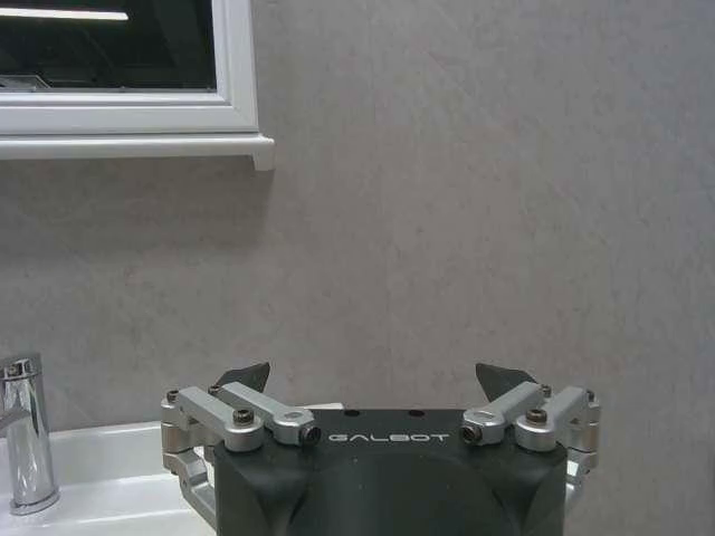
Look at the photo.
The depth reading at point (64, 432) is five hundred ninety-six millimetres.
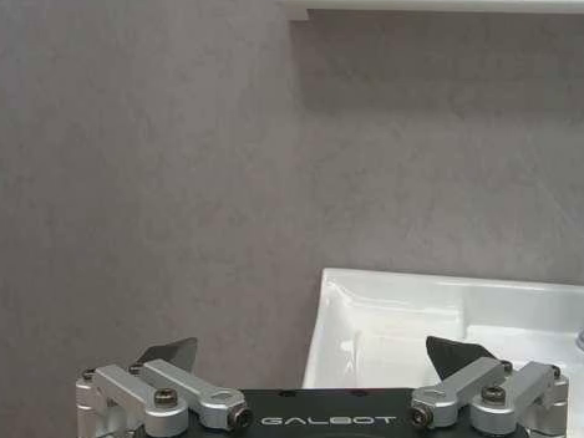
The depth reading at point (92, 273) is eight hundred nineteen millimetres.
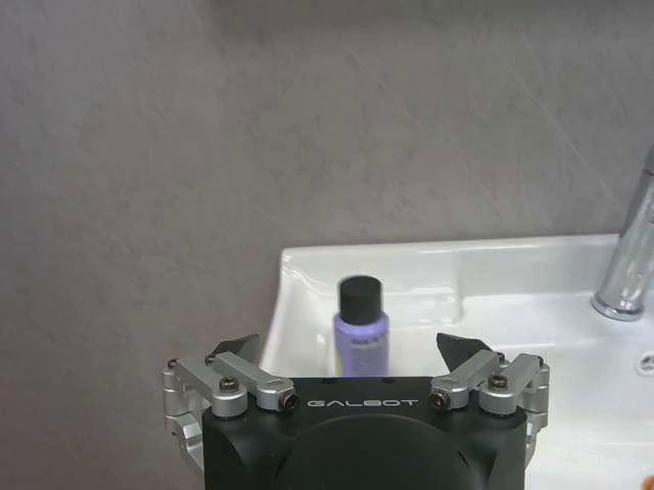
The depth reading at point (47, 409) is six hundred thirty-five millimetres.
